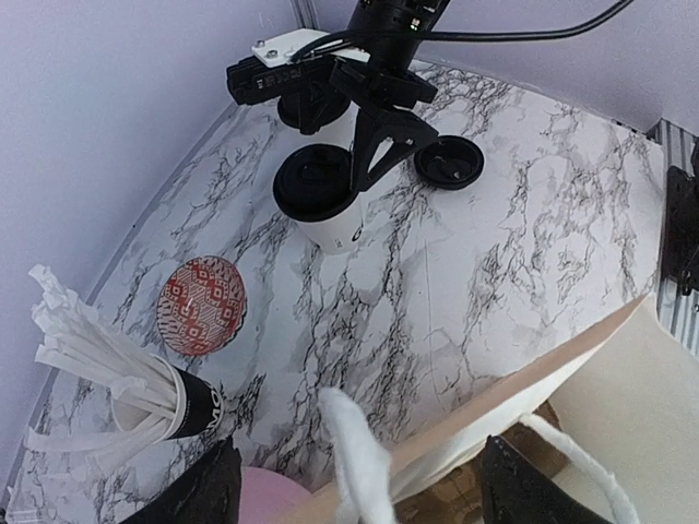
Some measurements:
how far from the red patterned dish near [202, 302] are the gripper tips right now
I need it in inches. The fingertips are 15.3 inches from the red patterned dish near [202, 302].
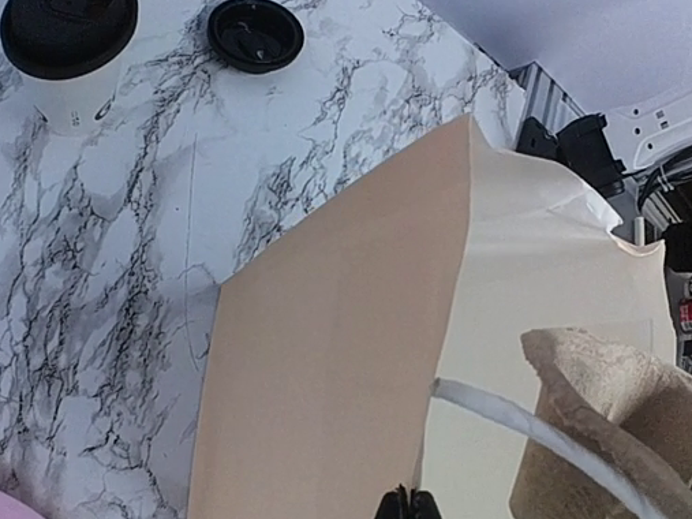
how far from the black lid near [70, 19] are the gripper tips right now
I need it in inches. The fingertips are 11.3 inches from the black lid near [70, 19].
